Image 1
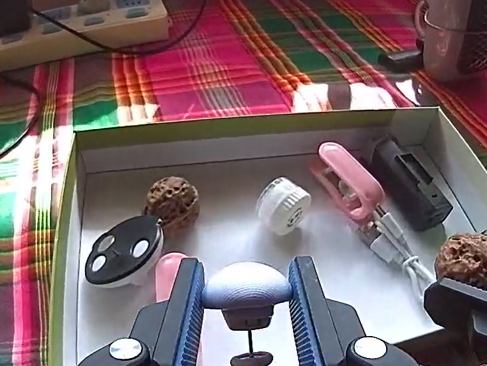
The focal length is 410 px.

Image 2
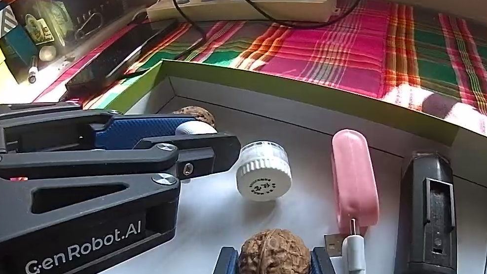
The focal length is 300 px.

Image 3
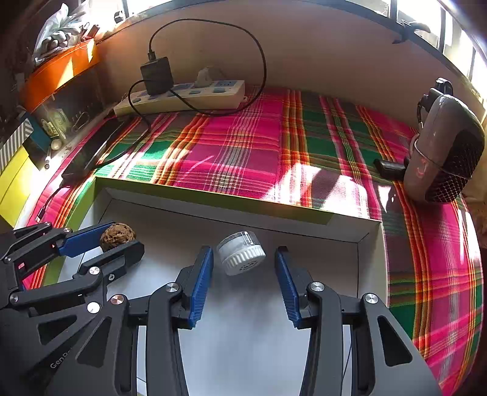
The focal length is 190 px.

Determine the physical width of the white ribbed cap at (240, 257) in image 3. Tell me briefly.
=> About 2.6 centimeters, judging by the image.
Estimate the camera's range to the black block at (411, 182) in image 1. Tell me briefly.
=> Approximately 22.9 centimeters.
